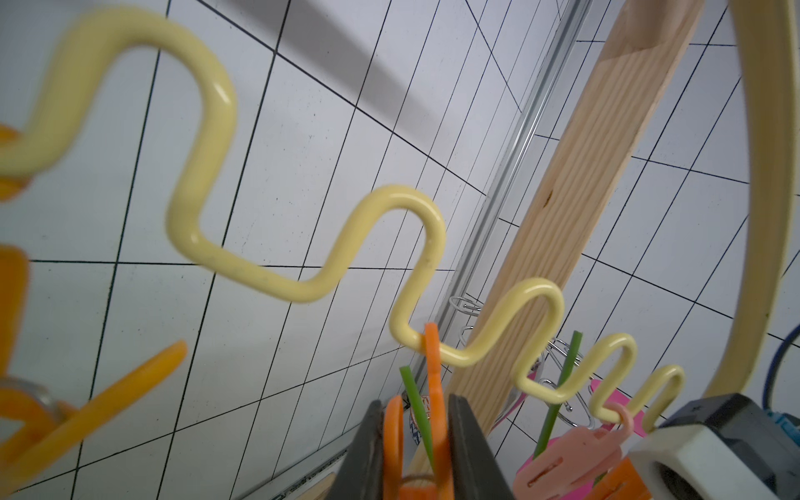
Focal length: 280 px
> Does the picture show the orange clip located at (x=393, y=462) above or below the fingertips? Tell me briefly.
In the picture, the orange clip located at (x=393, y=462) is below the fingertips.
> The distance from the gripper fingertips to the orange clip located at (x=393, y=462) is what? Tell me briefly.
approx 0.9 in
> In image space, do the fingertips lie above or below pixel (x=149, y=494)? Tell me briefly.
The fingertips appear above pixel (x=149, y=494) in the photo.
